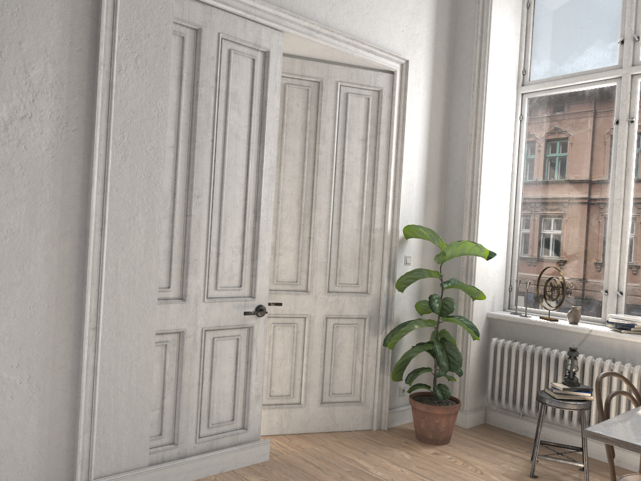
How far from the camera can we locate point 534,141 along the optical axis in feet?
15.6

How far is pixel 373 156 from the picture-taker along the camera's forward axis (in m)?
4.33

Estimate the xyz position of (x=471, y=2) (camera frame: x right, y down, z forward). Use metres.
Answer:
(1.27, -2.04, 4.68)

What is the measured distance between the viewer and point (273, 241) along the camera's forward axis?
13.5 ft

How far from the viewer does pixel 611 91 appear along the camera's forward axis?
4.29 m

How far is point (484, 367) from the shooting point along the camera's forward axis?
185 inches

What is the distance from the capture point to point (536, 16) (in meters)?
4.78

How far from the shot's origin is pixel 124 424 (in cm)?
304

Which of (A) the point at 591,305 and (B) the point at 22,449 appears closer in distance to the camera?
(B) the point at 22,449

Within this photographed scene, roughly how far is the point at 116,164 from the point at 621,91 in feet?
12.0

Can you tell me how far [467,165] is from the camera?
4.60 metres

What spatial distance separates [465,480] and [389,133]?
254cm

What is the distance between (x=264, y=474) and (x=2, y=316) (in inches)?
70.2

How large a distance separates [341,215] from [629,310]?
226 centimetres

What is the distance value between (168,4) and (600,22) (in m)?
3.34

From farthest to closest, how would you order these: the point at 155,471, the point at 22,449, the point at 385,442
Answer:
the point at 385,442
the point at 155,471
the point at 22,449

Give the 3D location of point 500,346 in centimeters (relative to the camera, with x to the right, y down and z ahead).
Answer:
(145, 81, 446)

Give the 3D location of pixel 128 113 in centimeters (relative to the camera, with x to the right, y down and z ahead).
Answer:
(-103, -71, 297)

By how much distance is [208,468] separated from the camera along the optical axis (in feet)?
11.0

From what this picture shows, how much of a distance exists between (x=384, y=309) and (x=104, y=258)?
2232 mm

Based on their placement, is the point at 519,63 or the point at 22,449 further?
the point at 519,63

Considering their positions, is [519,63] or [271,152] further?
[519,63]

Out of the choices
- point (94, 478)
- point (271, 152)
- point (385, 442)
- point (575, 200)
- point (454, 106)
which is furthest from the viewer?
point (454, 106)
